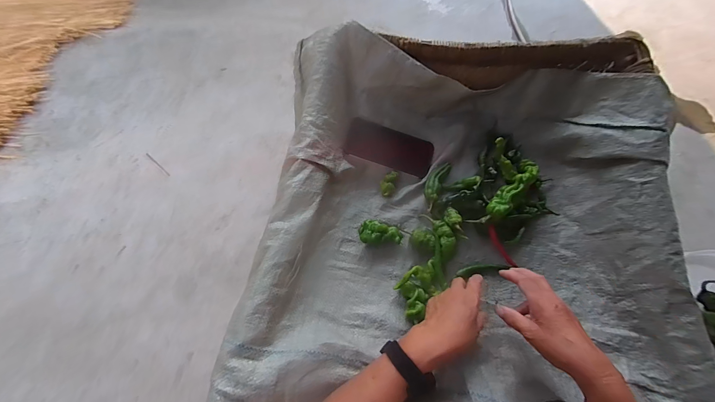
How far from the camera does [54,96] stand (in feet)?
4.451

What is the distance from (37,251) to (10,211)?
0.716 ft

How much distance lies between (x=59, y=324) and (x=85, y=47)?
1371mm

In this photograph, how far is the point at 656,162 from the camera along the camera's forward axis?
18.84 inches

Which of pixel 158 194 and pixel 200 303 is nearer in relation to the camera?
pixel 200 303

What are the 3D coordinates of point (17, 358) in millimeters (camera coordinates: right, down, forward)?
(-946, 438, 851)

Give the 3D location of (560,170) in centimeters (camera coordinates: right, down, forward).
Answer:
(39.0, -5.8, 58.7)

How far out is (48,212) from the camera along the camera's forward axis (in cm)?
108.9

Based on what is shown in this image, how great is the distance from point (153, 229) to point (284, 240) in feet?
2.658

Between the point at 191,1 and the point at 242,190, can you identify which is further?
the point at 191,1

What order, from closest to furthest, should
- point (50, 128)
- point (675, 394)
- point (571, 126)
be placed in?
1. point (675, 394)
2. point (571, 126)
3. point (50, 128)

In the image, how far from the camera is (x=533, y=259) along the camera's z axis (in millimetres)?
535

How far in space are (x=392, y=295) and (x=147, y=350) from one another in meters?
0.785

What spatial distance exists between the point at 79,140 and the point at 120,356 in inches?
36.75

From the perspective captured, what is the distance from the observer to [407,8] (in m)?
1.618

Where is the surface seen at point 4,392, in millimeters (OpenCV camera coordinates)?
(-932, 505, 809)

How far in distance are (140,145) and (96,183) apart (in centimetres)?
21.1

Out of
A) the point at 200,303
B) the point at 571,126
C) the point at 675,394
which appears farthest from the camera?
the point at 200,303

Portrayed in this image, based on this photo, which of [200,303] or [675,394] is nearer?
[675,394]

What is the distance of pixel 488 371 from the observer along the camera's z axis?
44.0 cm

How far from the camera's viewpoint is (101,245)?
3.295 feet

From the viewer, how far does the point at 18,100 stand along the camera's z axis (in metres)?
1.298

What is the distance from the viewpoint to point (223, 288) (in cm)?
93.9
